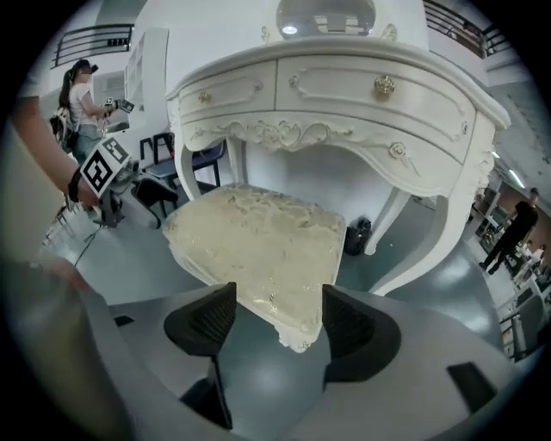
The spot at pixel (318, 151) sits fifty-eight centimetres from the camera.
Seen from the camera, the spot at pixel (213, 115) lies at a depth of twenty-eight centimetres.
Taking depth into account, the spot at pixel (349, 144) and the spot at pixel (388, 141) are seven centimetres apart.
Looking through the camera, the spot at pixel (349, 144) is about twenty centimetres away.
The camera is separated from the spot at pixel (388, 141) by fifteen centimetres.
